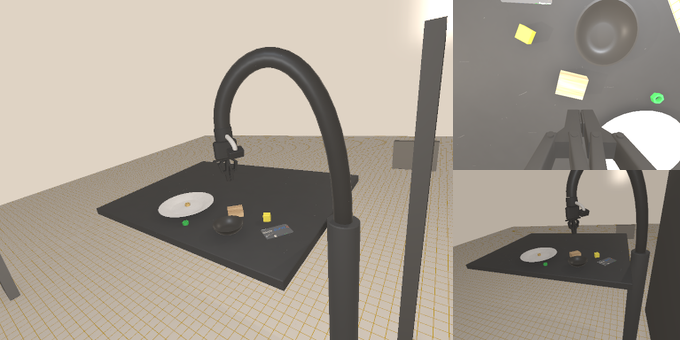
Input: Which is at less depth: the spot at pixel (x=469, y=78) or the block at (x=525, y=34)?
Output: the block at (x=525, y=34)
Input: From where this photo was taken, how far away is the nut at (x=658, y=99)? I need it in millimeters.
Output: 251 mm
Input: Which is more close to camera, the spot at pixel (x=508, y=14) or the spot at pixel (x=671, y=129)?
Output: the spot at pixel (x=508, y=14)
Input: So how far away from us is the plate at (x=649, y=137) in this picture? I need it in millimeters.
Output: 284 mm
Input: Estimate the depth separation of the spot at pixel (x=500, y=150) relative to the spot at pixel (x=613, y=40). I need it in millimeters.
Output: 100 mm
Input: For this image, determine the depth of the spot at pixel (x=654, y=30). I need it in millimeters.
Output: 211 mm
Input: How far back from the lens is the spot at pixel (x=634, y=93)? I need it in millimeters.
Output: 252 mm
